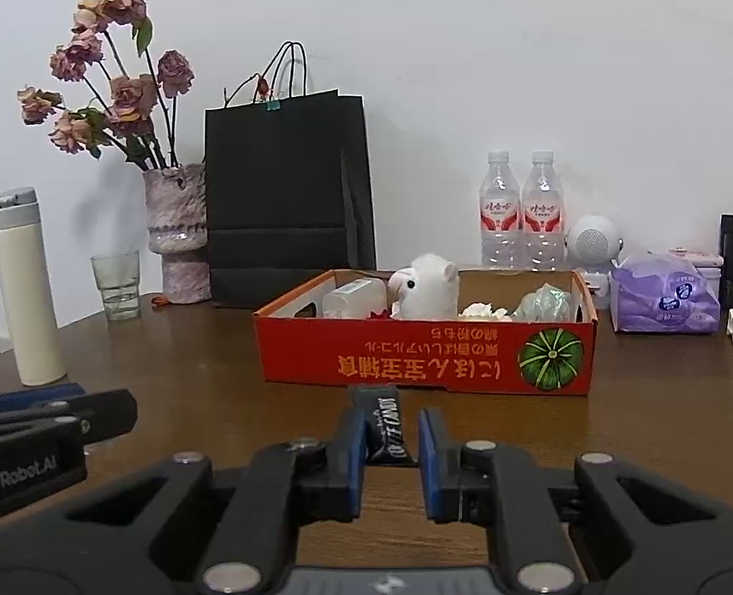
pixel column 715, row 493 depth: 11in
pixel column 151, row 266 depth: 40in
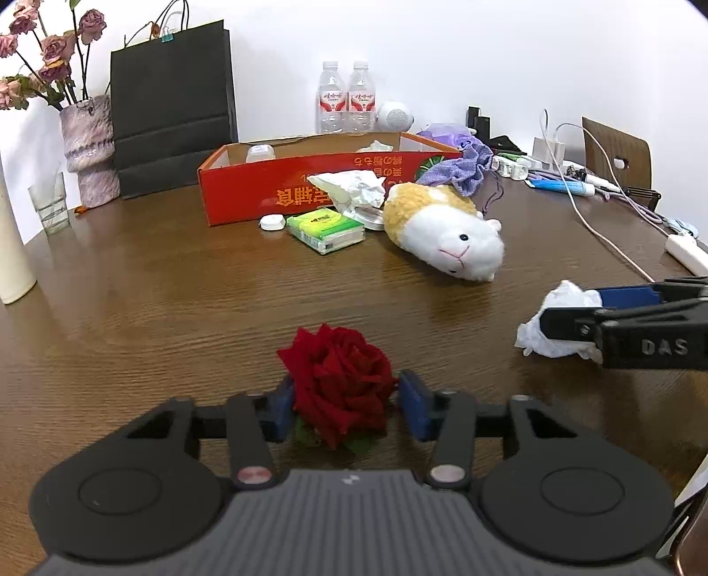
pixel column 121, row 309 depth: 9in
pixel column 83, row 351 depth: 7in
